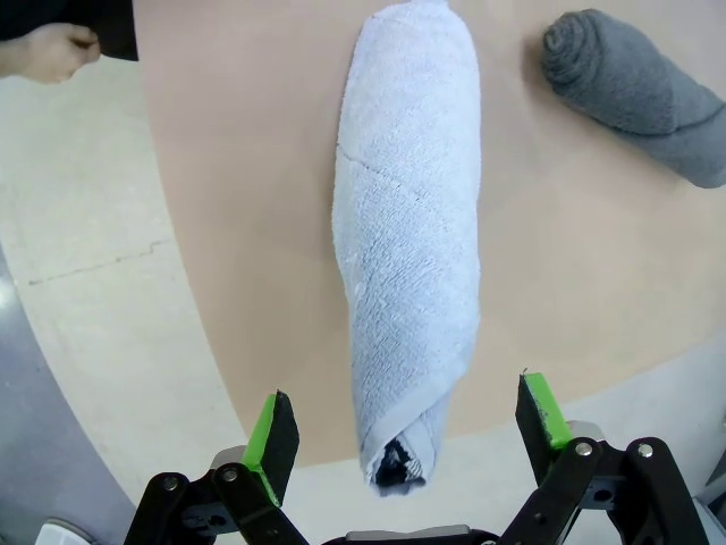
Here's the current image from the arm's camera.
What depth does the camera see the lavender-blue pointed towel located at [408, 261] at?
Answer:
About 14.8cm.
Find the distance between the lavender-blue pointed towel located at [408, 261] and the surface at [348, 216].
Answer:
I'd say 4.4cm.
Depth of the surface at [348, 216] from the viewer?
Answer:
The depth is 17.9cm.
